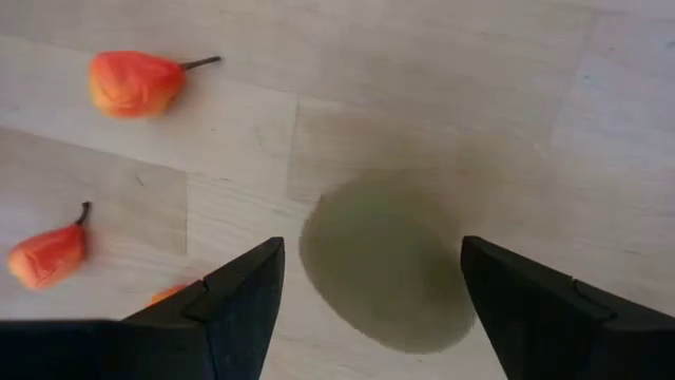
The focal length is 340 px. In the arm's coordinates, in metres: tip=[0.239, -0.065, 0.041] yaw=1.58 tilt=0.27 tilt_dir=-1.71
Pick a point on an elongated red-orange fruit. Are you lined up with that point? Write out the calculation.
Elongated red-orange fruit: pixel (47, 257)
Where the gripper would land: (390, 201)
Error right in the picture ≈ -0.174 m
Error up in the picture ≈ -0.036 m
Picture right, in the arm's axes = (cos(yaw), sin(yaw)) = (cos(1.58), sin(1.58)) = (-0.009, 1.000)
Picture up, in the arm's axes = (-sin(yaw), cos(yaw)) = (-1.000, -0.009)
Move = error right × picture right + error up × picture up = -0.174 × (-0.009, 1.000) + (-0.036) × (-1.000, -0.009) = (0.038, -0.174) m
Goal = tip + move = (0.239, -0.065) + (0.038, -0.174) = (0.277, -0.239) m
Distance to move = √(0.038² + (-0.174)²) = 0.178 m
Lined up (within 0.02 m)? 0.178 ≥ 0.02, so no
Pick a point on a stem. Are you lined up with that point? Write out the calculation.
Stem: pixel (188, 64)
Where the gripper would land: (390, 201)
Error right in the picture ≈ -0.092 m
Error up in the picture ≈ 0.058 m
Picture right, in the arm's axes = (cos(yaw), sin(yaw)) = (cos(1.58), sin(1.58)) = (-0.009, 1.000)
Picture up, in the arm's axes = (-sin(yaw), cos(yaw)) = (-1.000, -0.009)
Move = error right × picture right + error up × picture up = -0.092 × (-0.009, 1.000) + 0.058 × (-1.000, -0.009) = (-0.057, -0.093) m
Goal = tip + move = (0.239, -0.065) + (-0.057, -0.093) = (0.182, -0.158) m
Distance to move = √((-0.057)² + (-0.093)²) = 0.109 m
Lined up (within 0.02 m)? 0.109 ≥ 0.02, so no
